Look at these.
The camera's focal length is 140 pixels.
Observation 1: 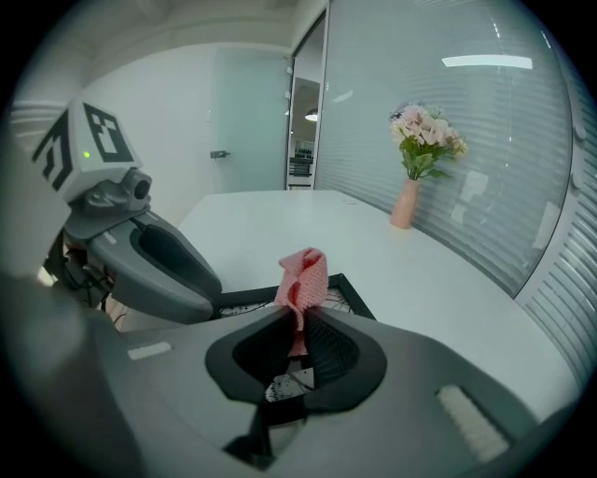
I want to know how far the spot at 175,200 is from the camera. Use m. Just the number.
1.428

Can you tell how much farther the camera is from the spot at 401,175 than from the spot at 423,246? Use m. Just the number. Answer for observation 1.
0.130

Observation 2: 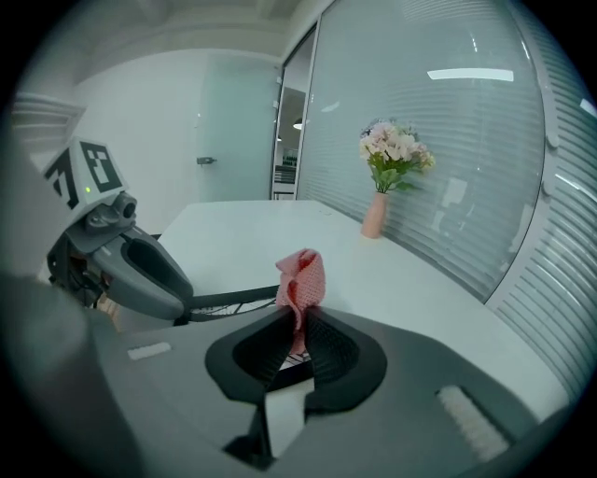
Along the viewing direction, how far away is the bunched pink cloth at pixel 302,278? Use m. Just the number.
0.109

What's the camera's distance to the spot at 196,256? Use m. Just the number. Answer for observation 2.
0.217

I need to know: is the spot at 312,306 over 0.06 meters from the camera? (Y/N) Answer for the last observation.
Y

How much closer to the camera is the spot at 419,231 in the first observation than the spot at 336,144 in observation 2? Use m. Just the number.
0.261

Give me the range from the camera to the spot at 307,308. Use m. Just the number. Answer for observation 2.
0.098

